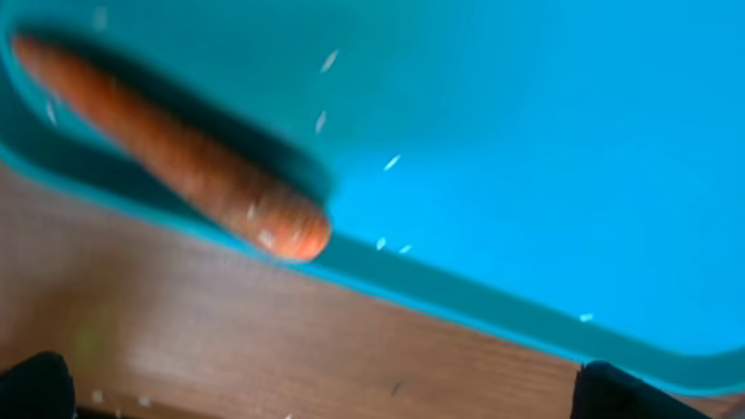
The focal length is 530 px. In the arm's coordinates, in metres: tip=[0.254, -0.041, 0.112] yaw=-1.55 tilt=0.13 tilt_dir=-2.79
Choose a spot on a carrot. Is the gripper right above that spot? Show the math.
Carrot: at (245, 200)
Where the gripper would land: (308, 108)
Offset right in the picture ≈ -0.024 m
Offset up in the picture ≈ -0.025 m
Picture right, in the arm's axes = (cos(yaw), sin(yaw)) = (cos(-1.55), sin(-1.55)) = (0.021, -1.000)
Picture up, in the arm's axes = (-sin(yaw), cos(yaw)) = (1.000, 0.021)
Move = offset right · picture right + offset up · picture up = -0.024 · (0.021, -1.000) + (-0.025) · (1.000, 0.021) = (-0.026, 0.023) m
Goal = tip + move = (0.254, -0.041) + (-0.026, 0.023) = (0.228, -0.018) m
Length of the move = √((-0.026)² + 0.023²) = 0.035 m
Lined up (within 0.02 m)? 0.035 ≥ 0.02, so no
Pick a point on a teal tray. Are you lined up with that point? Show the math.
Teal tray: at (567, 163)
Where the gripper would land: (308, 108)
Offset right in the picture ≈ 0.105 m
Offset up in the picture ≈ -0.024 m
Picture right, in the arm's axes = (cos(yaw), sin(yaw)) = (cos(-1.55), sin(-1.55)) = (0.021, -1.000)
Picture up, in the arm's axes = (-sin(yaw), cos(yaw)) = (1.000, 0.021)
Move = offset right · picture right + offset up · picture up = 0.105 · (0.021, -1.000) + (-0.024) · (1.000, 0.021) = (-0.022, -0.106) m
Goal = tip + move = (0.254, -0.041) + (-0.022, -0.106) = (0.232, -0.147) m
Length of the move = √((-0.022)² + (-0.106)²) = 0.108 m
Lined up (within 0.02 m)? 0.108 ≥ 0.02, so no
